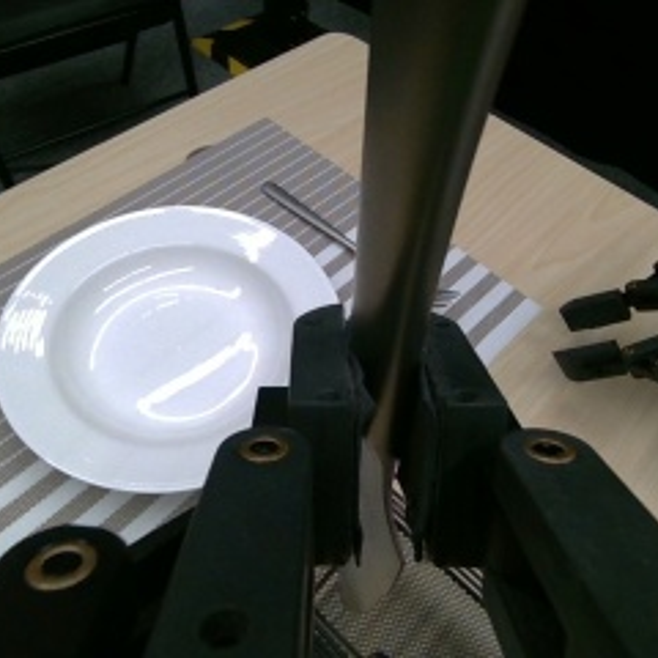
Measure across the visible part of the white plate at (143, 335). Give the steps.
True span ≈ 20.3 cm
Edge pixels: (47, 459), (247, 219)
Span in the image = sqrt((247 - 47)^2 + (459 - 219)^2) = 312 px
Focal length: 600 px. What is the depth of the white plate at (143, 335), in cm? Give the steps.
Depth = focal length * true span / span in the image = 600 * 20.3 / 312 = 39.0 cm
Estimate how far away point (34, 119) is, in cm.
145.7
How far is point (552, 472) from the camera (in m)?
0.07
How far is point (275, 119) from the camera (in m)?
0.55
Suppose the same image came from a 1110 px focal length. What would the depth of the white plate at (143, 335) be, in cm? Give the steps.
Depth = focal length * true span / span in the image = 1110 * 20.3 / 312 = 72.2 cm
